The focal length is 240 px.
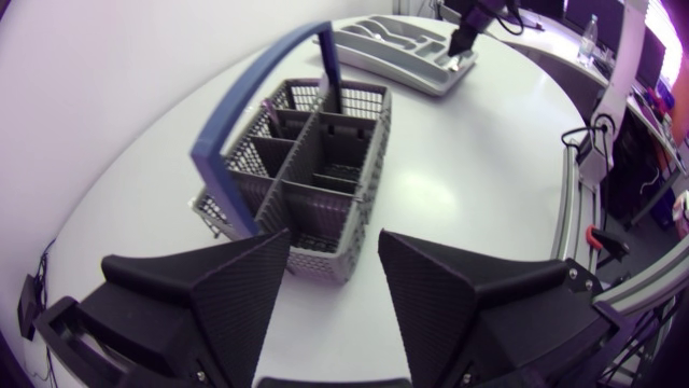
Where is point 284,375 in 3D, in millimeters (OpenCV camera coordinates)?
(-55, 220, 199)

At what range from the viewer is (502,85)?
47.0 centimetres

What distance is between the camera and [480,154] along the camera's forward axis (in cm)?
35.1

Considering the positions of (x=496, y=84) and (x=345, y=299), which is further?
(x=496, y=84)

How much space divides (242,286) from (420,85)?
18.61 inches

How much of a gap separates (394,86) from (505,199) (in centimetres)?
31.7

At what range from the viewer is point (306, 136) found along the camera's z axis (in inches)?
9.91

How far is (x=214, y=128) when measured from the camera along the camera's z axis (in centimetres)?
12.6

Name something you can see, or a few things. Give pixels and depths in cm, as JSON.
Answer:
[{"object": "organizer", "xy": [393, 49], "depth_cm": 50.6}]

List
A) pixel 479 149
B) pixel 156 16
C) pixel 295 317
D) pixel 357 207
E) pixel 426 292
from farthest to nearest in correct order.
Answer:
pixel 156 16 > pixel 479 149 > pixel 295 317 > pixel 357 207 > pixel 426 292

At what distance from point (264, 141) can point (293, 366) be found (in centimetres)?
25.8

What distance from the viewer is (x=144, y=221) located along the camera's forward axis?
13.40 inches

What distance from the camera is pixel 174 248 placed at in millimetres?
306

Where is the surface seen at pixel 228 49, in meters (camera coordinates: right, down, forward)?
(-0.324, -0.389, 0.628)

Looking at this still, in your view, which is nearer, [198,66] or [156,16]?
[156,16]

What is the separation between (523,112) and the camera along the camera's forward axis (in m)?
0.406

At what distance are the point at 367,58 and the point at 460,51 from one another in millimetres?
200

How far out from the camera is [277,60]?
0.505 ft
